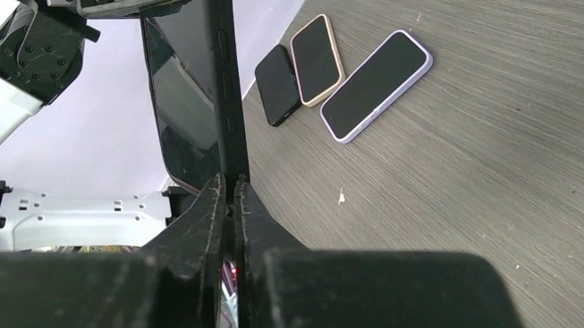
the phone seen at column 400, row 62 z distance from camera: 46.7 centimetres
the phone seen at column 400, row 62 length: 15.1 centimetres
